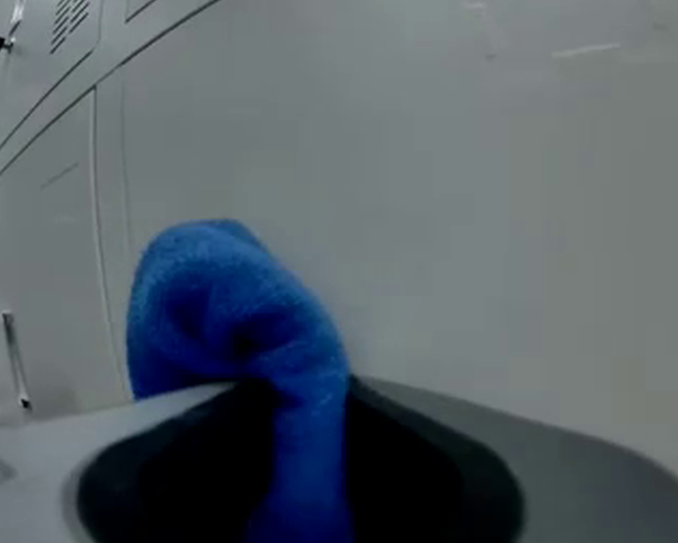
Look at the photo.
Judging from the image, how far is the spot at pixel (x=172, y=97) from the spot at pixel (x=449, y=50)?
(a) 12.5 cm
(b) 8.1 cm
a
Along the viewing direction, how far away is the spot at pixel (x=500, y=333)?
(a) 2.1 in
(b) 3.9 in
b
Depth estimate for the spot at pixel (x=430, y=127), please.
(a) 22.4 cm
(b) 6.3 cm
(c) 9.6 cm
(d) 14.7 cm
c
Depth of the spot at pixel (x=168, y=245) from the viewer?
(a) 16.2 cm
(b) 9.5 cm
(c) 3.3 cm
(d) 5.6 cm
b
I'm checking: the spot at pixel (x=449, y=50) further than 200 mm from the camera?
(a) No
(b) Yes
a
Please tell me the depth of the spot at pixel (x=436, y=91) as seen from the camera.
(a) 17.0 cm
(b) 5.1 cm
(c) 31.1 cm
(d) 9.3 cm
d
